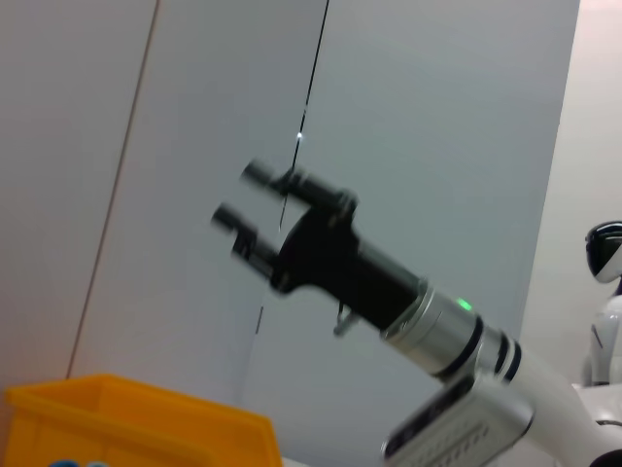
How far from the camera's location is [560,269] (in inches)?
92.41

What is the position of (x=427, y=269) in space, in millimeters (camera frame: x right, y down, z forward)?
(193, 52, 931)

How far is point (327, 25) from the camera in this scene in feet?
3.30

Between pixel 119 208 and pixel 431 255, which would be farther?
pixel 431 255

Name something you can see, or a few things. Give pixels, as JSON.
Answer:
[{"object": "yellow bin", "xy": [137, 419]}]

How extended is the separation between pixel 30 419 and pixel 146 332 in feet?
0.68

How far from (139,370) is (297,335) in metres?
0.33

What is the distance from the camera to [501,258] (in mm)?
922

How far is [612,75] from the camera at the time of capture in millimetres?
2389

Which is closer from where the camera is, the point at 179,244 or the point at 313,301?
the point at 179,244

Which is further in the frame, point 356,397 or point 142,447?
point 356,397

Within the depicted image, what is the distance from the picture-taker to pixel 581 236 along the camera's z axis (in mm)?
2346

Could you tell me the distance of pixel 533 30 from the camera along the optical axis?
966 millimetres

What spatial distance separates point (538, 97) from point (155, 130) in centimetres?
63.1

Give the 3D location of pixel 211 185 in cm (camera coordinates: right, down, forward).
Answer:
(-11.7, -6.4, 74.7)

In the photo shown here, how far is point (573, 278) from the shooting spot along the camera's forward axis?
91.81 inches

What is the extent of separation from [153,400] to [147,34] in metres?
0.36

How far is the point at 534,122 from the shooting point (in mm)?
944
